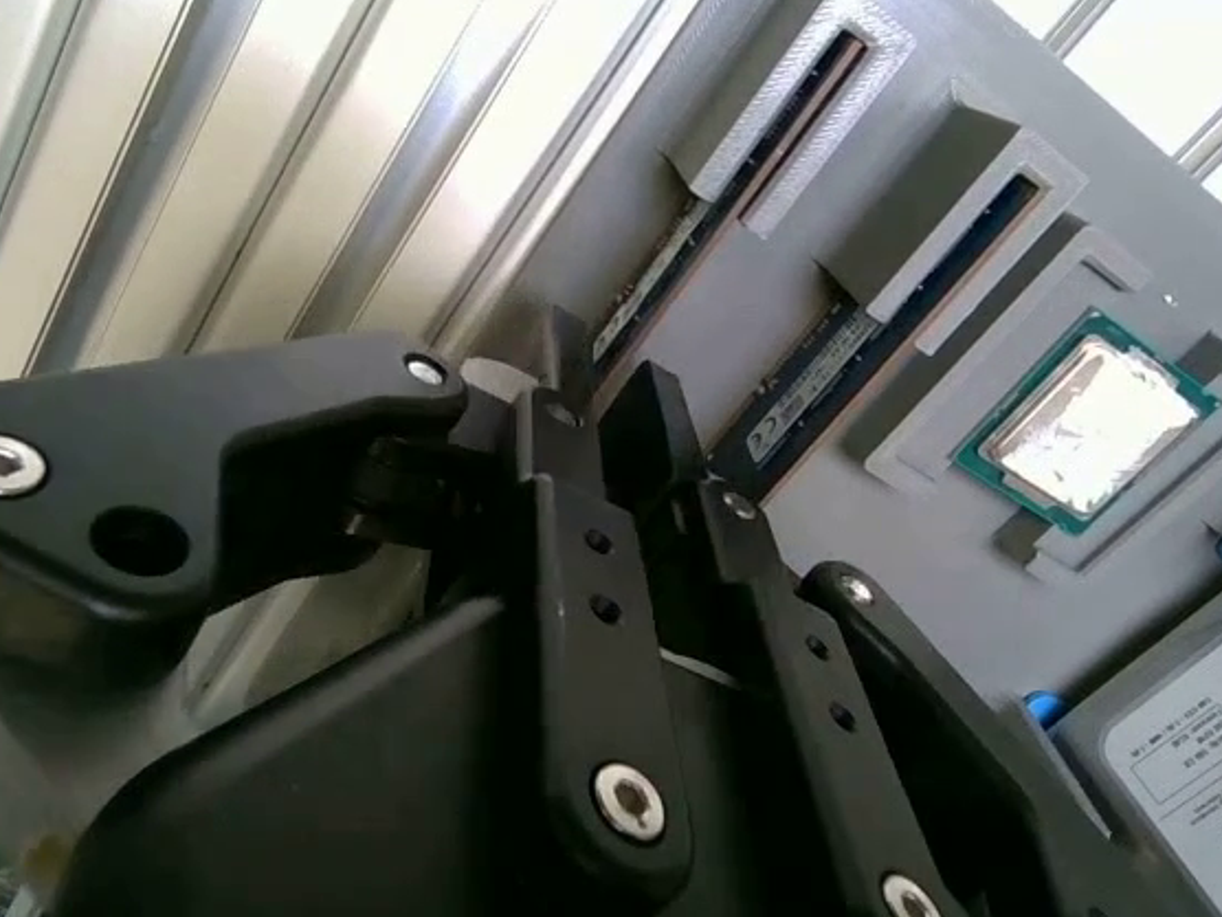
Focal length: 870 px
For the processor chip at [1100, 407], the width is 37 mm.
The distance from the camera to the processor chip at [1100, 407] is 161 mm.
